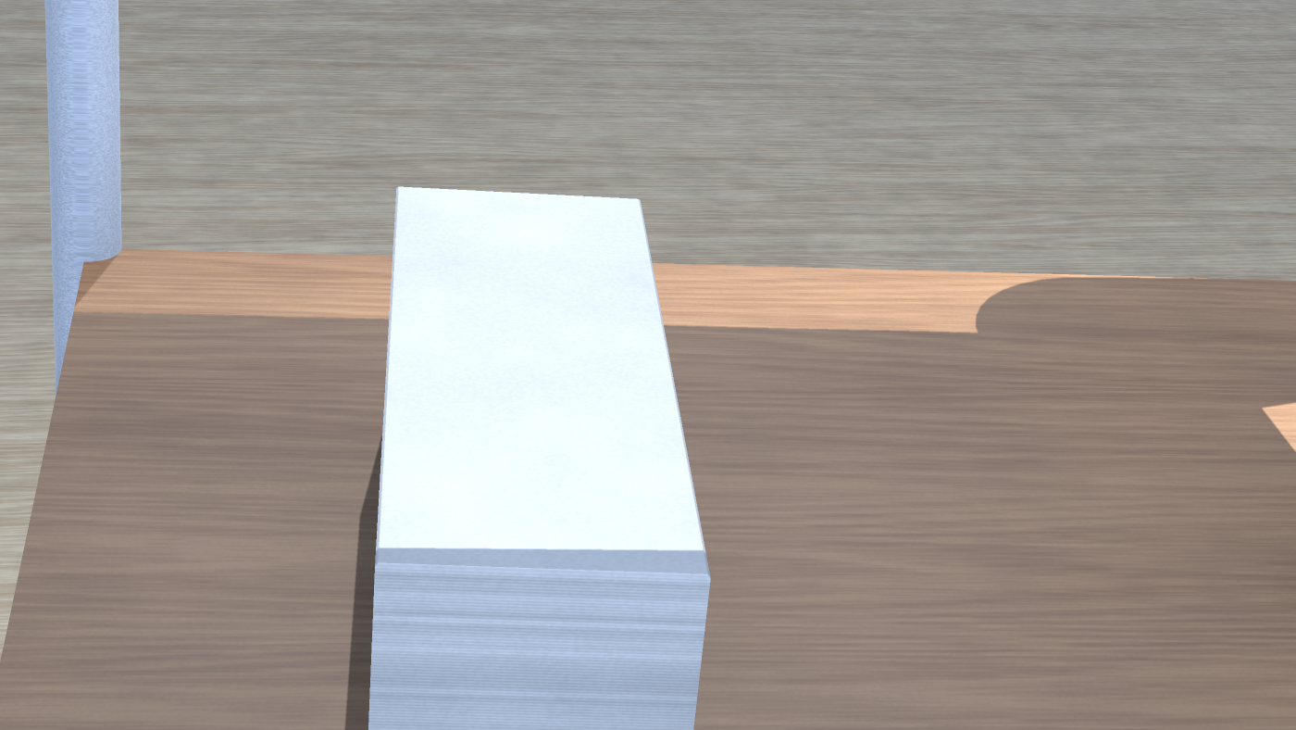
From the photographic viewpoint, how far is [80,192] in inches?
20.04

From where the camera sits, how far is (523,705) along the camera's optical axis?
1.090ft

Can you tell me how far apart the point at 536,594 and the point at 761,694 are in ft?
0.246

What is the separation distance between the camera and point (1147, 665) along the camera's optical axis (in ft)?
1.329

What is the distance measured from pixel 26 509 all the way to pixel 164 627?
2.491 meters

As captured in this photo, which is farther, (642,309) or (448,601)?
(642,309)

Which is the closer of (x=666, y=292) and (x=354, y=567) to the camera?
(x=354, y=567)

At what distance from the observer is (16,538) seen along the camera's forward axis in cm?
273.0

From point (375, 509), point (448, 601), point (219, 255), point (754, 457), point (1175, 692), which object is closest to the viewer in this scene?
point (448, 601)

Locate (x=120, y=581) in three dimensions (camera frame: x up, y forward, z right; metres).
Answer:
(-0.037, 0.401, -0.090)

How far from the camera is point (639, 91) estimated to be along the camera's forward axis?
169.40 inches

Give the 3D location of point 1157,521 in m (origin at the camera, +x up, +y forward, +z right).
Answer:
(-0.030, 0.452, 0.098)

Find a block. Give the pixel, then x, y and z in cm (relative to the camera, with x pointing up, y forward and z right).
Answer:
(531,475), at (-1.6, 34.6, -1.7)

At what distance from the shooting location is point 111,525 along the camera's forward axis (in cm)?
41.7

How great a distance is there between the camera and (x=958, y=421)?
1.583 feet

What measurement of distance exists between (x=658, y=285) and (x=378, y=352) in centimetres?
7.4

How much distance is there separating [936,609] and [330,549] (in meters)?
0.107

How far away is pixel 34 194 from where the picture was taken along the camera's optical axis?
363.9 centimetres
